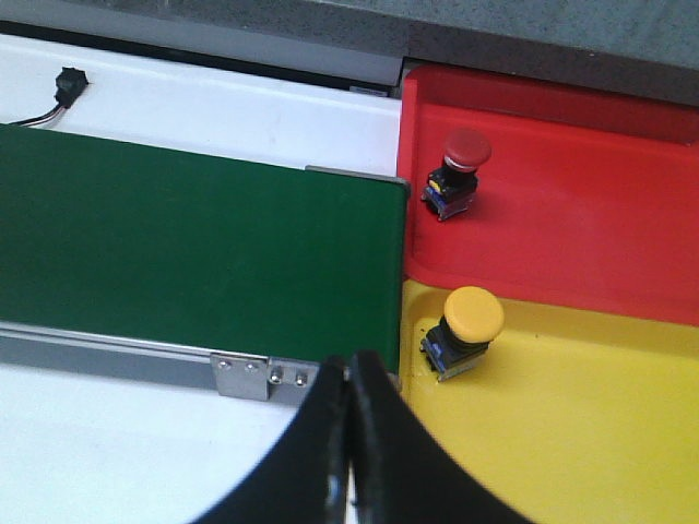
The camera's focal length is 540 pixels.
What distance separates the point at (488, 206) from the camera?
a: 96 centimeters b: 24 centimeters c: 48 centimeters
c: 48 centimeters
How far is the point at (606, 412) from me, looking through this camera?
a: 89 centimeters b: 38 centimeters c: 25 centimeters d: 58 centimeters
b: 38 centimeters
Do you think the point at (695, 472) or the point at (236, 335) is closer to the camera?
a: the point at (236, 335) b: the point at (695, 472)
a: the point at (236, 335)
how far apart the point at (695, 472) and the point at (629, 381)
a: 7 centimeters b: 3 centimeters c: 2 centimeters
a: 7 centimeters
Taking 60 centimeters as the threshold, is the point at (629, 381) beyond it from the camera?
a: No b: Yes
a: No
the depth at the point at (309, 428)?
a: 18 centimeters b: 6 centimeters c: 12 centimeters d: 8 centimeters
d: 8 centimeters
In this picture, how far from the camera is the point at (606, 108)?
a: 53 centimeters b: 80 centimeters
a: 53 centimeters
